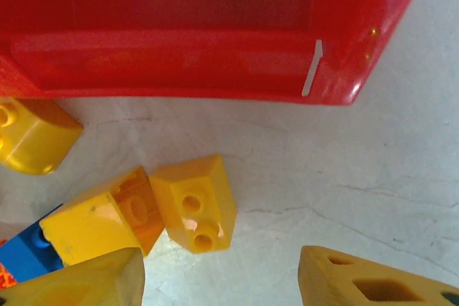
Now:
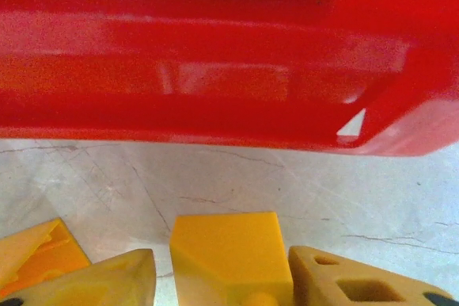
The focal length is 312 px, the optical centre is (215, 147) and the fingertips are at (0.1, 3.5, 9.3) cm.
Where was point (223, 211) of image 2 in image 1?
[247, 164]
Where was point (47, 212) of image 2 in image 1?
[130, 164]
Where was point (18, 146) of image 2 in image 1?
[116, 118]
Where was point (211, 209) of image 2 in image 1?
[238, 162]
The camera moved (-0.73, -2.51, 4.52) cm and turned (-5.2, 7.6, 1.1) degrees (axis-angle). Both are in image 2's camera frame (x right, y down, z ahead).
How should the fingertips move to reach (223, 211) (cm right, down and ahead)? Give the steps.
In image 1: (247, 164)
Lens distortion: small
Corrected for the turn = (247, 164) rotated by (5.2, -7.6, -1.1) degrees = (206, 135)
Parallax in y = 135 − 211 = -76 px
Pixels from centre = 135 − 147 = -12 px
Depth = (focal length × move down − pixels from centre × move ahead) ÷ parallax = (312 × (-2.51) − (-12) × 4.52) ÷ (-76) = (-783.12 − (-54.24)) ÷ (-76) = -728.88 ÷ (-76) = 9.6 cm
Right of the camera = (x − centre x) × depth ÷ focal length = (223 − 215) × 9.6 ÷ 312 = 0.2 cm
Down from the camera = (y − centre y) × depth ÷ focal length = (211 − 147) × 9.6 ÷ 312 = 2.0 cm
Offset = (right, down, depth) − fingertips = (0.2, 2.0, 9.6) − (0.1, 3.5, 9.3) = (0.1, -1.5, 0.3) cm
Would closing now pinch that exact spot? maybe
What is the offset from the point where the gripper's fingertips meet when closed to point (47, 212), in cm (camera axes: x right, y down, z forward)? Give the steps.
In image 1: (130, 164)
Lens distortion: small
Corrected for the turn = (130, 164) rotated by (5.2, -7.6, -1.1) degrees = (84, 138)
Parallax in y = 138 − 212 = -74 px
Pixels from centre = 138 − 147 = -9 px
Depth = (focal length × move down − pixels from centre × move ahead) ÷ parallax = (312 × (-2.51) − (-9) × 4.52) ÷ (-74) = (-783.12 − (-40.68)) ÷ (-74) = -742.44 ÷ (-74) = 10.0 cm
Right of the camera = (x − centre x) × depth ÷ focal length = (47 − 215) × 10.0 ÷ 312 = -5.4 cm
Down from the camera = (y − centre y) × depth ÷ focal length = (212 − 147) × 10.0 ÷ 312 = 2.1 cm
Offset = (right, down, depth) − fingertips = (-5.4, 2.1, 10.0) − (0.1, 3.5, 9.3) = (-5.5, -1.4, 0.7) cm
Would closing now pinch that exact spot? no
